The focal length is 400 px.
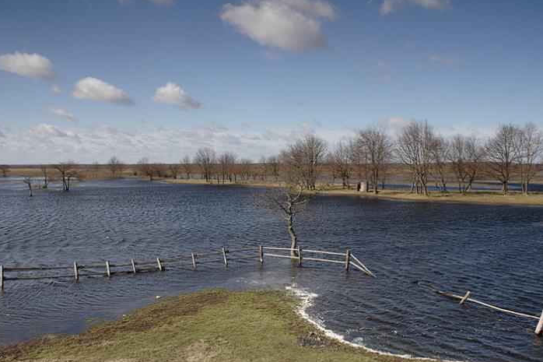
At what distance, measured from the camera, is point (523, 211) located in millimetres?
66500

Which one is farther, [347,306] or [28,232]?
[28,232]

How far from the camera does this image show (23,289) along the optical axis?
92.3 feet

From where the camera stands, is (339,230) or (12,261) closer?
(12,261)

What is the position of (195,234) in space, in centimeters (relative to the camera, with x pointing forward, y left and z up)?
(4799, 914, -652)

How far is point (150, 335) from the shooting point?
62.4 feet

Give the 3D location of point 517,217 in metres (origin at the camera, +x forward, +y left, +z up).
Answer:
(59.48, -37.13, -5.56)

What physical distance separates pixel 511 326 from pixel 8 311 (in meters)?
28.4

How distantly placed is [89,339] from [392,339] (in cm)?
1446

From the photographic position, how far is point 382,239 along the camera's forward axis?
1737 inches

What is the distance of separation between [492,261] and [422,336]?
1911 centimetres

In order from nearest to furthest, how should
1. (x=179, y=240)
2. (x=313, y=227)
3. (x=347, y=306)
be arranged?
(x=347, y=306) → (x=179, y=240) → (x=313, y=227)

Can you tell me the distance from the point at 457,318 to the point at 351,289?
705 cm

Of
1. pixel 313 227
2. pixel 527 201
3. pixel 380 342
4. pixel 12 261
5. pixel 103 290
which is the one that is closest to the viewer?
pixel 380 342

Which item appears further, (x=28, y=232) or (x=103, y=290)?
(x=28, y=232)

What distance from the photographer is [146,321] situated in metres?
21.0

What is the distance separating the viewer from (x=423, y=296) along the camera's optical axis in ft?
82.4

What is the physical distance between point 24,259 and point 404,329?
113ft

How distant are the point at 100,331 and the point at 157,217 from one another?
43745 mm

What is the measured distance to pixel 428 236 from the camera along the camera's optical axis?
4579 cm

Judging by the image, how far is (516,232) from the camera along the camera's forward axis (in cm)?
4776

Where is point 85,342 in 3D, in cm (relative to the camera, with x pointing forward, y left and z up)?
(1850, 866, -753)

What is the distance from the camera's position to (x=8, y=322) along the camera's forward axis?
21.8 m
